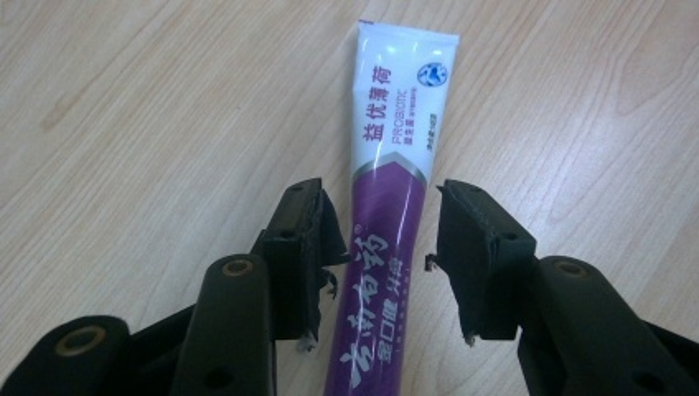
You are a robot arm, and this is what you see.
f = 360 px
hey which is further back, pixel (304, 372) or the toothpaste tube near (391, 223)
pixel (304, 372)
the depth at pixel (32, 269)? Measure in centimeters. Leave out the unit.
16.8
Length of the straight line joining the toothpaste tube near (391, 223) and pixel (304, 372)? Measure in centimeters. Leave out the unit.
7.8
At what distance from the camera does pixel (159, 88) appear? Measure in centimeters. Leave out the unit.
17.6
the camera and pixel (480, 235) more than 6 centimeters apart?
Yep
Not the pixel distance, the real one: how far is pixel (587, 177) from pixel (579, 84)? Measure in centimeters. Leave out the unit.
4.4
